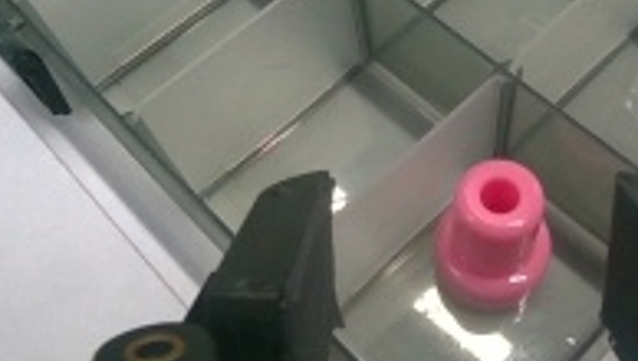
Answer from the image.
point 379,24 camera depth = 0.179 m.
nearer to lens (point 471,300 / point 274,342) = Point 274,342.
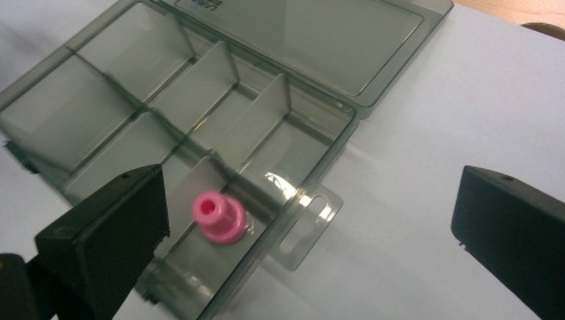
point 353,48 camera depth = 0.224 m.
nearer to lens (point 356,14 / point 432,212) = Point 432,212.
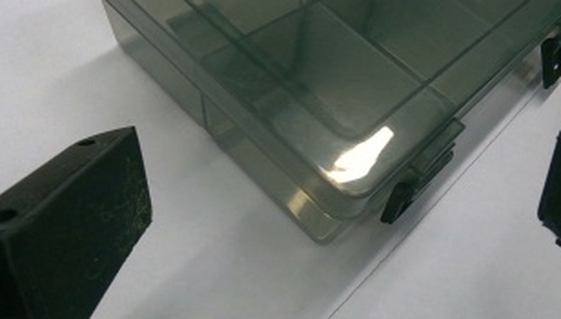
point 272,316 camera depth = 0.125 m.
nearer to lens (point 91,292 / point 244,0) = Point 91,292.
